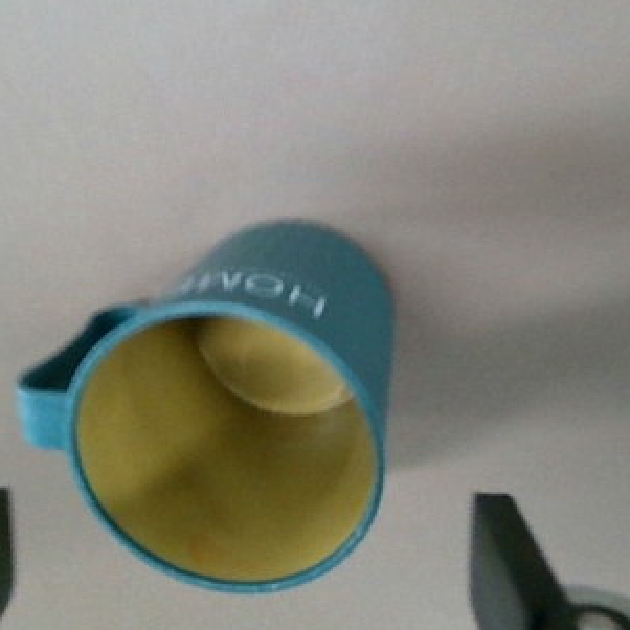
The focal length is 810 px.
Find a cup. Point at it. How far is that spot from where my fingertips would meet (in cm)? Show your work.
Where the fingertips would meet: at (251, 513), depth ≈ 16.4 cm
Cup: at (239, 434), depth ≈ 28.4 cm
Ahead = object depth − fingertip depth = 28.4 − 16.4 = 12.0 cm
Right of the fingertips ≈ -1.2 cm
Down from the fingertips ≈ 1.6 cm
Distance = √(ahead² + right² + down²) = √(12.0² + (-1.2)² + 1.6²) = 12.2 cm
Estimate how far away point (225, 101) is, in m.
0.283
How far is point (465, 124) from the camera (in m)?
0.271
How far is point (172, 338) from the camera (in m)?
0.278
